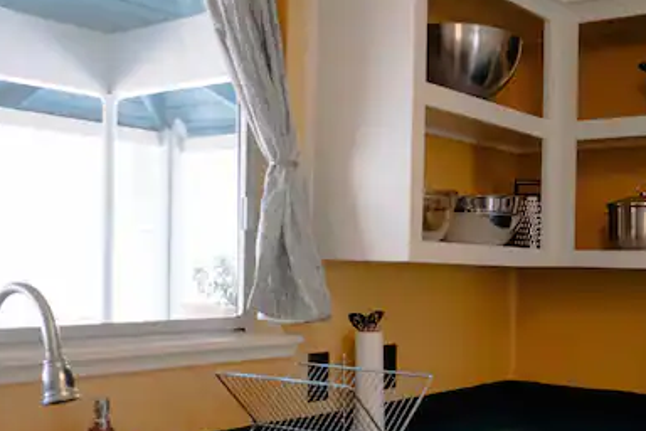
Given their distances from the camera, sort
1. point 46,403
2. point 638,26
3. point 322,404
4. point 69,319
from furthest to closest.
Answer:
point 638,26 → point 322,404 → point 69,319 → point 46,403

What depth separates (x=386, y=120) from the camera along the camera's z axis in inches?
87.5

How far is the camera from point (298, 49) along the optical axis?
2.37 meters

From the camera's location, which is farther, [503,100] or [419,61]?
[503,100]

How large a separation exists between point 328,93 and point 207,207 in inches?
15.5

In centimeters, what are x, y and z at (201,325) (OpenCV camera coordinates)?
(-27, 25, 220)

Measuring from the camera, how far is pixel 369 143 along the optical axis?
7.38ft

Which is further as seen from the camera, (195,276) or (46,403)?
(195,276)

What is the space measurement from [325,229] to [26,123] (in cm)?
71

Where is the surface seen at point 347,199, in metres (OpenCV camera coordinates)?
(0.06, -0.04, 2.28)

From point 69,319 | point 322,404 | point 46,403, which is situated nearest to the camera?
point 46,403

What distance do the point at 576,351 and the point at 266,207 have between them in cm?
133

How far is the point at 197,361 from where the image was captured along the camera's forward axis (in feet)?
6.85

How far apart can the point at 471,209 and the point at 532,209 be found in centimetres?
32

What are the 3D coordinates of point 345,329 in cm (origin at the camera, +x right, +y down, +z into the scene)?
(6, 29, 248)

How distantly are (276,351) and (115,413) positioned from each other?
1.45 feet

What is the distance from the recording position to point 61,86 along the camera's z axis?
6.65 ft

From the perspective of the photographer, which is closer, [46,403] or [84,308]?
[46,403]

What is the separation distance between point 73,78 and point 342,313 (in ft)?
2.85

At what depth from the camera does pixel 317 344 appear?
2406 mm

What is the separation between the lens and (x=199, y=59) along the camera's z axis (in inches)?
89.5

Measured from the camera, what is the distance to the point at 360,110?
2.27 m

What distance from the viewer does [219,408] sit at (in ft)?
7.04
